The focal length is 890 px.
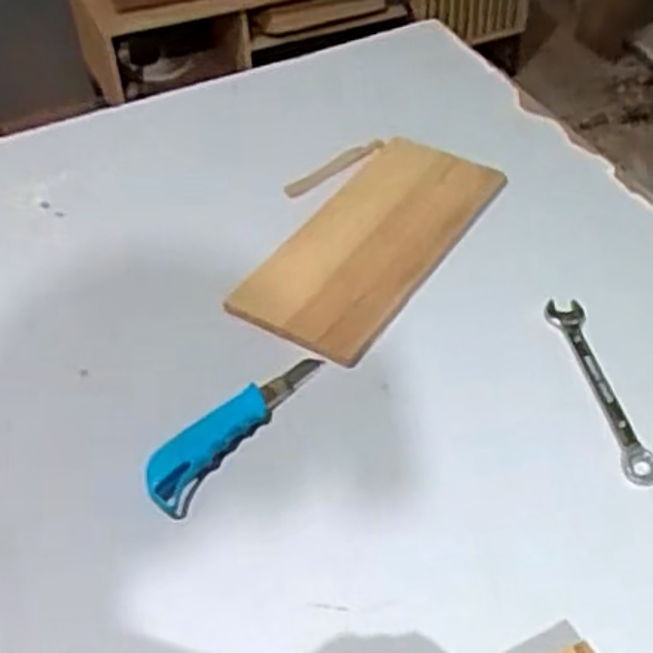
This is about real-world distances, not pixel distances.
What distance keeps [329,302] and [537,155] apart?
0.322 m

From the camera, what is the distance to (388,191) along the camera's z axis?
2.937 feet

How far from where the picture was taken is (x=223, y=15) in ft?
6.502

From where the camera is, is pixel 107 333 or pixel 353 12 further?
pixel 353 12

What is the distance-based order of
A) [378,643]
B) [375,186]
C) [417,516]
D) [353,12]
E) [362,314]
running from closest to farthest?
1. [378,643]
2. [417,516]
3. [362,314]
4. [375,186]
5. [353,12]

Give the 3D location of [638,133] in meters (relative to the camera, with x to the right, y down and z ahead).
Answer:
(0.840, -0.519, 2.377)

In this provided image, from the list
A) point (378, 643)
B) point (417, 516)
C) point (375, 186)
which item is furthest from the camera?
point (375, 186)

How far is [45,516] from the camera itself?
2.197ft

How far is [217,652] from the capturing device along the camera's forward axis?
58.1cm

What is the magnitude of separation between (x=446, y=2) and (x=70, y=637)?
6.531ft

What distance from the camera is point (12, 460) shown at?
703mm

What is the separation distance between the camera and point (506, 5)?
7.598 feet

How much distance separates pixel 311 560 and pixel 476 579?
0.383 feet

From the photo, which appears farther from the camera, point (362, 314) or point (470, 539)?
point (362, 314)

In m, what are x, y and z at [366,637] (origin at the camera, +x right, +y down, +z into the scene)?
(0.027, 0.206, 0.586)

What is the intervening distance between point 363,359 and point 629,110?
6.224 feet

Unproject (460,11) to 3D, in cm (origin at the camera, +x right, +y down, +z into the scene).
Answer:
(34.5, -80.9, 230.3)

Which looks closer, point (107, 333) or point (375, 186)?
point (107, 333)

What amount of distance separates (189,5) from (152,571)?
1.593m

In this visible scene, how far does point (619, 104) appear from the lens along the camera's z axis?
2.397m

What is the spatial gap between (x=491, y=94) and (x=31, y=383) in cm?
58.6

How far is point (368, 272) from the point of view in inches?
32.15

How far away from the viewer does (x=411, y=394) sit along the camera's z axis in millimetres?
732
